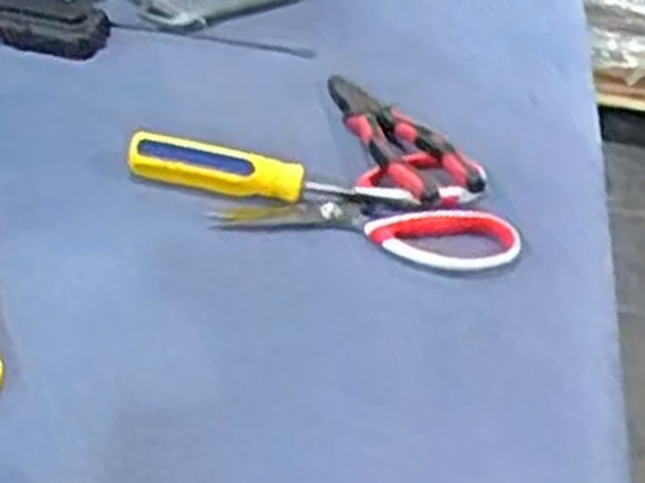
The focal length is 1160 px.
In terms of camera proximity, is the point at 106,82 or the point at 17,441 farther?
the point at 106,82

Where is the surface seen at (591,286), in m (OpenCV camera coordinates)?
(0.165, 0.027, 0.736)

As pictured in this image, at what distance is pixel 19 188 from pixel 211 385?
205 millimetres

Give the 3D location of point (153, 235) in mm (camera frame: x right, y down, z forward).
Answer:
(-106, -4, 725)

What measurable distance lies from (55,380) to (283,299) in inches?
5.70

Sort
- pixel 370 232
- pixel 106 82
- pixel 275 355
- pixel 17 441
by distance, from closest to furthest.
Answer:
pixel 17 441
pixel 275 355
pixel 370 232
pixel 106 82

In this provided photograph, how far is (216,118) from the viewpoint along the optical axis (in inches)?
33.46

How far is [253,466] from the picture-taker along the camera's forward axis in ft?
2.02

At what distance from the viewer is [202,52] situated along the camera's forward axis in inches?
35.00

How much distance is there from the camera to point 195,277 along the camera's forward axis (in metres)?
0.69

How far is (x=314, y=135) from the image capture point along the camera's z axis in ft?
2.83

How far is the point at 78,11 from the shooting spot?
2.945 ft

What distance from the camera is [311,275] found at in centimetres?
71.0

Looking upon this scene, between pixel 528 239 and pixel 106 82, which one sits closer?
pixel 528 239

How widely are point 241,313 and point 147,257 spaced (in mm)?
73

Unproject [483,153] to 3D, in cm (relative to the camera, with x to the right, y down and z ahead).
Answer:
(11.0, -6.0, 80.5)

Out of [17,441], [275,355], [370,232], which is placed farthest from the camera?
[370,232]

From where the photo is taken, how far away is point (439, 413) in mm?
659

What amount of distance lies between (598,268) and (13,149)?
0.39 metres

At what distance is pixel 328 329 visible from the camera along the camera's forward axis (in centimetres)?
68.7

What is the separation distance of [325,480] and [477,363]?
0.13 meters

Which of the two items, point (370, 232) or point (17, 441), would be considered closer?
point (17, 441)
